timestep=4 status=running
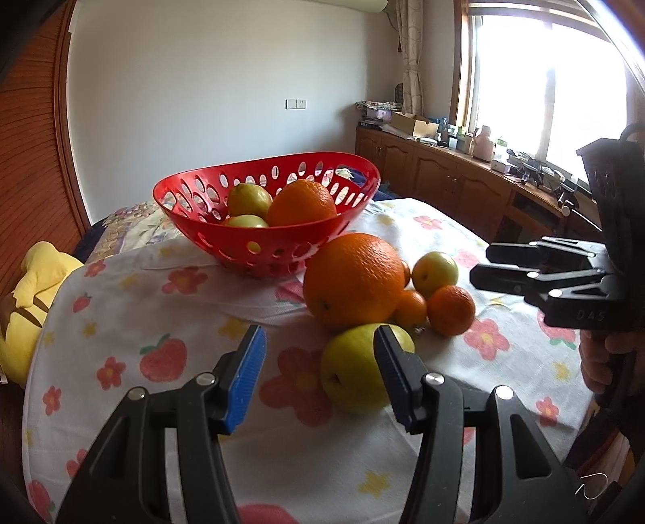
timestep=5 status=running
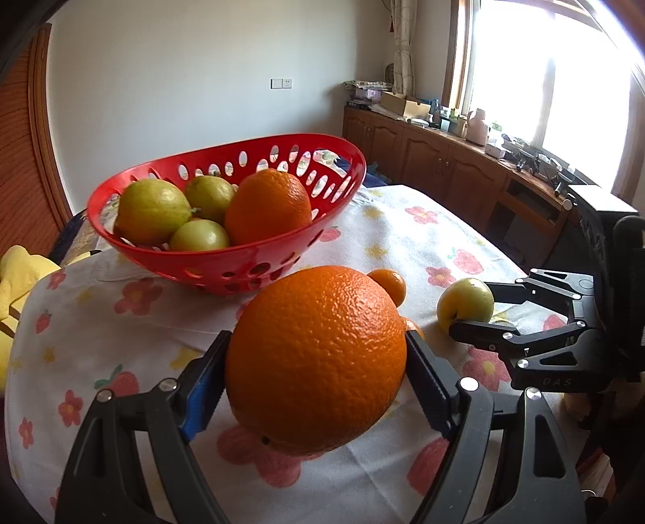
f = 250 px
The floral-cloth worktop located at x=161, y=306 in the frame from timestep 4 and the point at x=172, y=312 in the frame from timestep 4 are 1.8cm apart.
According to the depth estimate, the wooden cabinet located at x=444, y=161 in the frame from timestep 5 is 121.9cm from the camera.
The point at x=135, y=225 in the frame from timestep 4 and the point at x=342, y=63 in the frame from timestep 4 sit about 199.2cm from each other.
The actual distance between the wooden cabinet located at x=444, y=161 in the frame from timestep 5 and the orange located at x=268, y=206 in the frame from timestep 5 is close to 140.1cm.
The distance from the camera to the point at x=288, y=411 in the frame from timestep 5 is 6.9cm.
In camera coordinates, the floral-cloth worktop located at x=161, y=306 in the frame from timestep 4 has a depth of 21.6cm.
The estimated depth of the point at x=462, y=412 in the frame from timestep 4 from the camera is 5.5cm.
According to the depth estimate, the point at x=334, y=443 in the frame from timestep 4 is 13.0cm from the camera.
